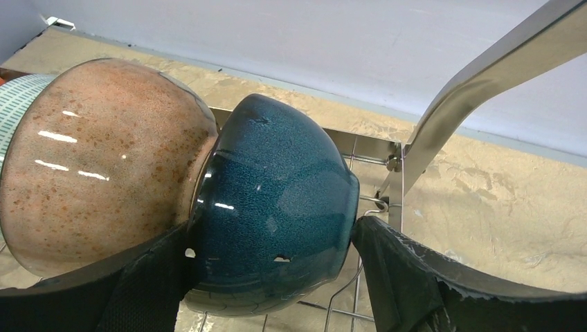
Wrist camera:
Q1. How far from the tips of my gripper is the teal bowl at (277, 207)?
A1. 4.1 cm from the fingertips.

